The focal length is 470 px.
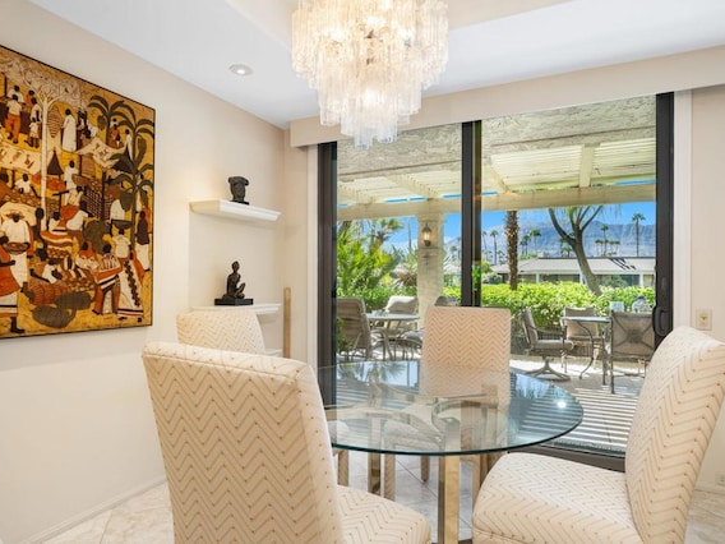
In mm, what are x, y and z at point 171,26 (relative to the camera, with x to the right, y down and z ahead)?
(-947, -1221, 2337)

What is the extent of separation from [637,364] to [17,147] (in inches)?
139

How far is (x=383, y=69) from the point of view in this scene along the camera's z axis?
195 centimetres

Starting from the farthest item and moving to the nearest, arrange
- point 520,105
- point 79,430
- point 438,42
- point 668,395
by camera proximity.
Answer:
point 520,105
point 79,430
point 438,42
point 668,395

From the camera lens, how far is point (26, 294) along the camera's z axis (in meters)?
2.09

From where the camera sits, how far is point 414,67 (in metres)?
1.99

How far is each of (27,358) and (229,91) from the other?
199 cm

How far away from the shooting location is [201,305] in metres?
3.11

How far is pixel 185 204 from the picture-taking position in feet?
9.83

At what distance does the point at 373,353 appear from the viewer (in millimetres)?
3699

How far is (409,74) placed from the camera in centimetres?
200

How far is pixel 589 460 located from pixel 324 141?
9.34 feet

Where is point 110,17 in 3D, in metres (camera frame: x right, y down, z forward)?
(-1.21, -1.22, 2.26)

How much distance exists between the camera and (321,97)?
2.09 metres

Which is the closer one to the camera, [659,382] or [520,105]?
[659,382]

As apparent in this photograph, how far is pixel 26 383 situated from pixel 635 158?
353 centimetres

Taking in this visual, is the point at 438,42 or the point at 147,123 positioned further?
the point at 147,123

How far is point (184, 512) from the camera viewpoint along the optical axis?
3.86 ft

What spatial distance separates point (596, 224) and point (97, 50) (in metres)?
3.06

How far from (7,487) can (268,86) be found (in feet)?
8.35

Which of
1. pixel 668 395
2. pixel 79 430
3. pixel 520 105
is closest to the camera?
pixel 668 395

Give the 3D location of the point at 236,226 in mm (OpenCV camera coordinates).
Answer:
(-921, -333, 3448)

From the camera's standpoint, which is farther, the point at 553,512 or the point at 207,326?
the point at 207,326
